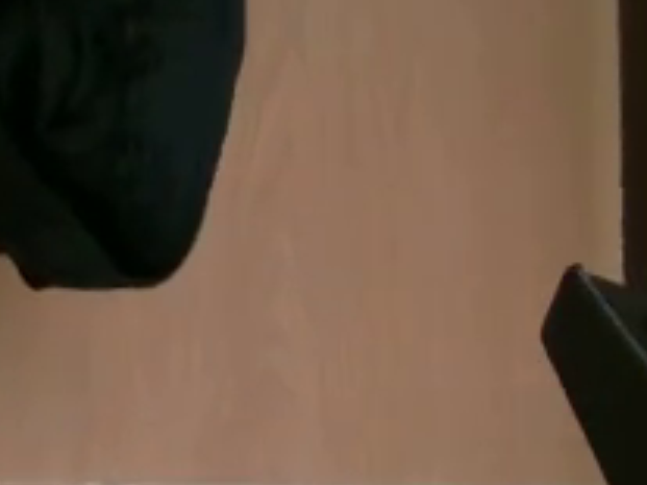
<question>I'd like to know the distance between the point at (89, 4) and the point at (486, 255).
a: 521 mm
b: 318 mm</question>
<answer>a</answer>
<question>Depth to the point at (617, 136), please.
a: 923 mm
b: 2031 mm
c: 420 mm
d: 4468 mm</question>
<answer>a</answer>
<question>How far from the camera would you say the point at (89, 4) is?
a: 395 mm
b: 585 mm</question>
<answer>a</answer>
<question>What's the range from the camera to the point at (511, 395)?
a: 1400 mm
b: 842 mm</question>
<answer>b</answer>
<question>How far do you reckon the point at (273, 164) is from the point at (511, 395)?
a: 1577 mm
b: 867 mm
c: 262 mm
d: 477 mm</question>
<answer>c</answer>
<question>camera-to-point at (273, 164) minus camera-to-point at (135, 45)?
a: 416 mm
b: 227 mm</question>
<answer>a</answer>
